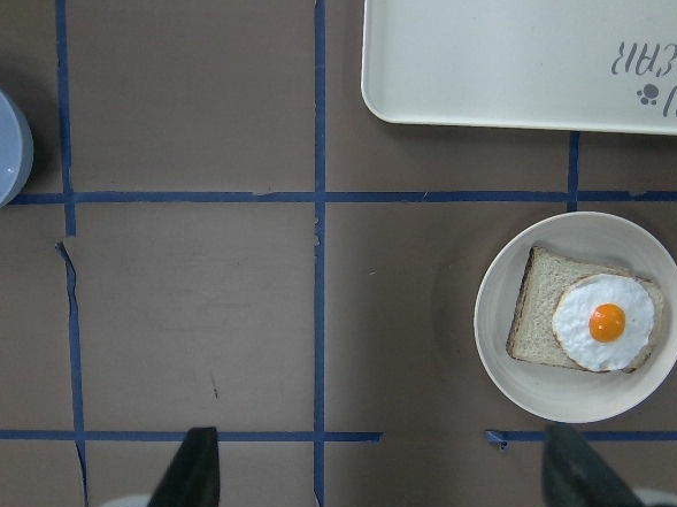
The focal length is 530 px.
For this image, determine the depth of point (663, 95).
(1) 78 cm
(2) 50 cm
(3) 122 cm
(4) 191 cm

2

What is the distance between the camera and point (451, 274)?
(1) 32 cm
(2) 52 cm

2

Estimate depth: point (436, 92).
(1) 28 cm
(2) 16 cm
(3) 50 cm

3

Would you say point (462, 24) sits under 23 cm away from the camera?
(1) No
(2) Yes

1

camera to point (461, 51) distance pls
(1) 23 cm
(2) 107 cm
(3) 10 cm
(4) 49 cm

4

